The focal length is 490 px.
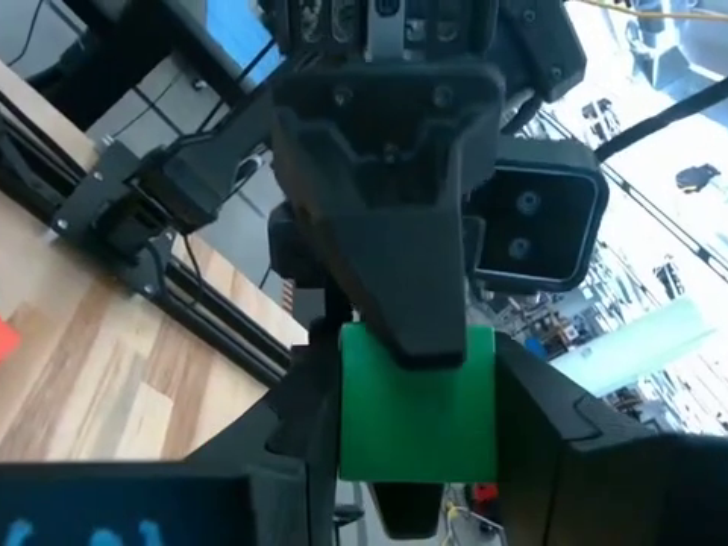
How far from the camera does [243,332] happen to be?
66.3cm

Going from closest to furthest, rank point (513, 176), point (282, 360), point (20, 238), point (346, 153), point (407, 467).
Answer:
point (407, 467) → point (346, 153) → point (513, 176) → point (20, 238) → point (282, 360)

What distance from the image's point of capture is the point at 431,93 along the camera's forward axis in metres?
0.12

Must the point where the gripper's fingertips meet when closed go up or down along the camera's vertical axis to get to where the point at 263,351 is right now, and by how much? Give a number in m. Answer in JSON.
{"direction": "down", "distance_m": 0.090}

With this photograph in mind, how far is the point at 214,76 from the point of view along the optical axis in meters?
0.82

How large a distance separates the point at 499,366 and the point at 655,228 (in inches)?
182.96

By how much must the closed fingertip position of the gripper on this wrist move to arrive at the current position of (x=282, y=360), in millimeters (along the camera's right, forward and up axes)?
(-125, 597, -106)

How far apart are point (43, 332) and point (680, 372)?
453.7 centimetres

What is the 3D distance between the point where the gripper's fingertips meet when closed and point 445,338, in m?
0.03

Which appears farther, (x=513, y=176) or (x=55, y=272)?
(x=55, y=272)

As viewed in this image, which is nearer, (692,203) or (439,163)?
(439,163)

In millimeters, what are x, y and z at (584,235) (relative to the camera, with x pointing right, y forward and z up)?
(80, 182, 13)

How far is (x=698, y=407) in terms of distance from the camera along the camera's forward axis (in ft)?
12.63

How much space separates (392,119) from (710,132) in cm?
464.3

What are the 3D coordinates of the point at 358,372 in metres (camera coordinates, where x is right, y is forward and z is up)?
(-0.001, 0.089, -0.018)

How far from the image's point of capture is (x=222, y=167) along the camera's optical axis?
484 millimetres

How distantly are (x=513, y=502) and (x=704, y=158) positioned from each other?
15.306ft

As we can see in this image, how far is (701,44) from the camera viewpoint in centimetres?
374.8

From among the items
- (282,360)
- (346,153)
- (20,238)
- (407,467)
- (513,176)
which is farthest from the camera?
(282,360)

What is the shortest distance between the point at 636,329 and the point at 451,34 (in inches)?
165.22

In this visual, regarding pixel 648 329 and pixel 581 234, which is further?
pixel 648 329

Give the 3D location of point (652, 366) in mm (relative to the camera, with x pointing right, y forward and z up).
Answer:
(2159, 3728, -699)

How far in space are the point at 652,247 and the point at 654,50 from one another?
1582 mm

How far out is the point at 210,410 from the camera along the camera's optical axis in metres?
0.55

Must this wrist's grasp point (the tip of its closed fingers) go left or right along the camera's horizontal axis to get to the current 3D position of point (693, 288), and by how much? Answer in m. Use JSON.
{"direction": "right", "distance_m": 2.536}

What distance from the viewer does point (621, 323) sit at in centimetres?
414.4

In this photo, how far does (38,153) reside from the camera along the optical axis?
49.3 cm
